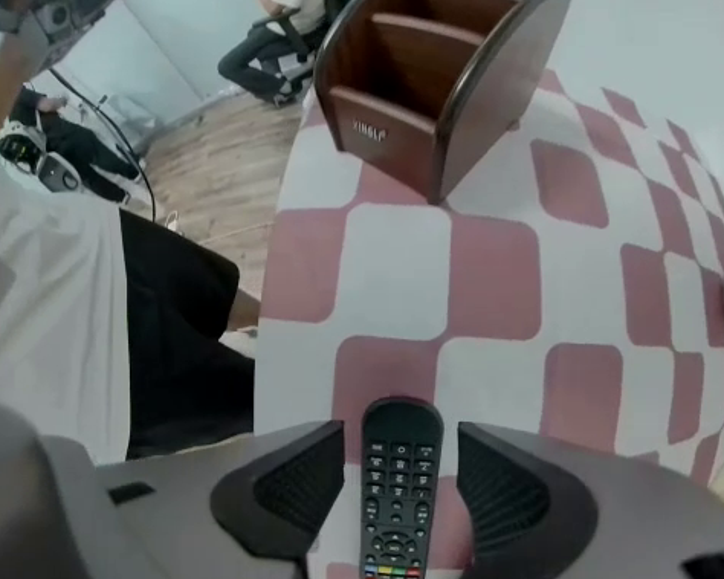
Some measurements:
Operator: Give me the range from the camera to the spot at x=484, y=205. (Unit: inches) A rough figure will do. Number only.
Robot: 6
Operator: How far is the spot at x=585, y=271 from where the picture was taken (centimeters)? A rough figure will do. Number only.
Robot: 13
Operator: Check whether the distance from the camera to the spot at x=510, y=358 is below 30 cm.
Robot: Yes.
